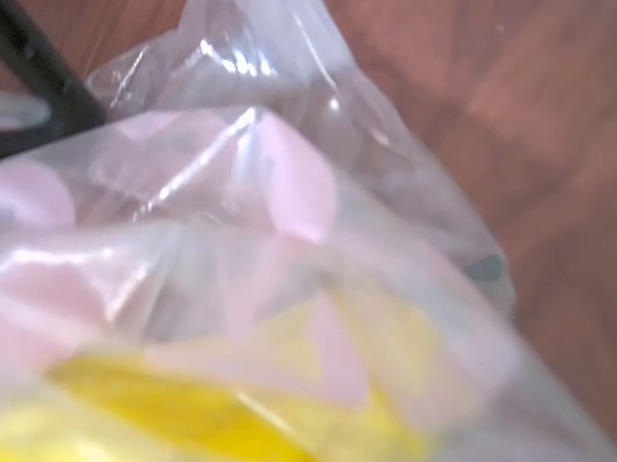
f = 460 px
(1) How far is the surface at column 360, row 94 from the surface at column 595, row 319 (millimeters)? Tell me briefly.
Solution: Approximately 67 mm.
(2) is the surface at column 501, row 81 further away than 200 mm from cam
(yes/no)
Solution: No.
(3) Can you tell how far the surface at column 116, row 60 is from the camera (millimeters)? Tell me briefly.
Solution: It's roughly 119 mm from the lens.
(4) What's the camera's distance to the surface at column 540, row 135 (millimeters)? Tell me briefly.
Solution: Approximately 123 mm.
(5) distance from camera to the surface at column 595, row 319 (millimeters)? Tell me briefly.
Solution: The camera is 118 mm from the surface at column 595, row 319.
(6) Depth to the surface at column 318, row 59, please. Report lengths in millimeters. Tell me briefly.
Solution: It's roughly 122 mm from the lens.
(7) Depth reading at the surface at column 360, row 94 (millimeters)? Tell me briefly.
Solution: I'd say 121 mm.
